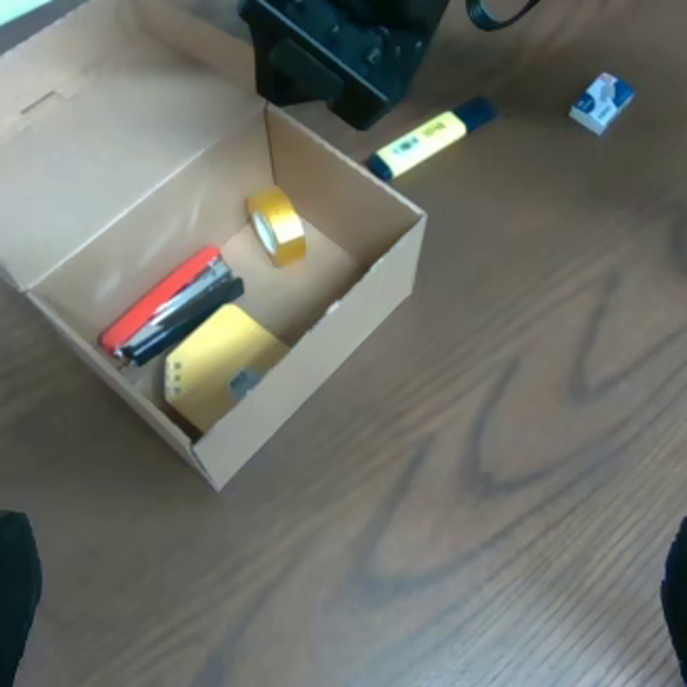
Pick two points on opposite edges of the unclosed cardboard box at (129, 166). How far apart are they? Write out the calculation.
Physical size ~ 29.4 cm
Opposite edges: (12, 51), (336, 368)
Size in pixels = sqrt((336 - 12)**2 + (368 - 51)**2) = 453 px
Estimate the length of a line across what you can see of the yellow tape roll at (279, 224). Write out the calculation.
Physical size ~ 5.3 cm
Opposite edges: (262, 192), (296, 260)
Size in pixels = sqrt((296 - 262)**2 + (260 - 192)**2) = 76 px
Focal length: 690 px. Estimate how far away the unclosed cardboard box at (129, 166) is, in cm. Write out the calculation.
Distance from the camera = focal length * physical size / size in pixels = 690 * 29.4 / 453 = 44.8 cm
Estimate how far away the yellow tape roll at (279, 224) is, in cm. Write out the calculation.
Distance from the camera = focal length * physical size / size in pixels = 690 * 5.3 / 76 = 48.1 cm
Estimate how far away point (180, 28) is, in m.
0.463
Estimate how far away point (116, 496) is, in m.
0.426
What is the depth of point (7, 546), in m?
0.088
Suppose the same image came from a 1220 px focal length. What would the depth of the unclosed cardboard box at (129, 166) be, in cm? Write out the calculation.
Distance from the camera = focal length * physical size / size in pixels = 1220 * 29.4 / 453 = 79.2 cm
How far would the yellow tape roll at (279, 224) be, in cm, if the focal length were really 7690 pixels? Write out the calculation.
Distance from the camera = focal length * physical size / size in pixels = 7690 * 5.3 / 76 = 536.3 cm
